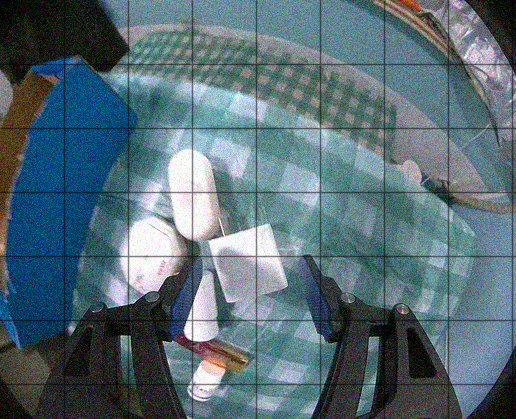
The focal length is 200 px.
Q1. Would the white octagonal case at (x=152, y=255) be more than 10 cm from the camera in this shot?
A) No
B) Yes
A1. B

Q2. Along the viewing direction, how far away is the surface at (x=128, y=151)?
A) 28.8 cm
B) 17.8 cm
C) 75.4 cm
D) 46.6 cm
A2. B

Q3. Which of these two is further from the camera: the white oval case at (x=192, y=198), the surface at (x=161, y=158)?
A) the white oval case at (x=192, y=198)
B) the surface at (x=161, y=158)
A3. B

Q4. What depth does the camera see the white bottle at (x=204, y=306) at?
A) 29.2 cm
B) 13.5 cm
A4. B

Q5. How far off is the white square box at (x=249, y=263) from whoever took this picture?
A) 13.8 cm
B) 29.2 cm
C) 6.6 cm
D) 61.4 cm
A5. A

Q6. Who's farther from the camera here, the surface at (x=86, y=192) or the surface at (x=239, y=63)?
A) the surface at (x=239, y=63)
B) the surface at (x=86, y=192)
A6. A

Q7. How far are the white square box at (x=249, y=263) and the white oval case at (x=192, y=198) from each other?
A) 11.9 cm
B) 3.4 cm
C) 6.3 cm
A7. C

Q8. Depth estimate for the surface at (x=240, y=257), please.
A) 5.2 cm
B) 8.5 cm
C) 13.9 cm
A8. C

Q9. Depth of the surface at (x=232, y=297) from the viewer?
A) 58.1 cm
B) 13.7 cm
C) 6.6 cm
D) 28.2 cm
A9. B

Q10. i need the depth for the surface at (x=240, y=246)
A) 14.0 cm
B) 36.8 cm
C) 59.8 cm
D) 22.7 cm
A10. A

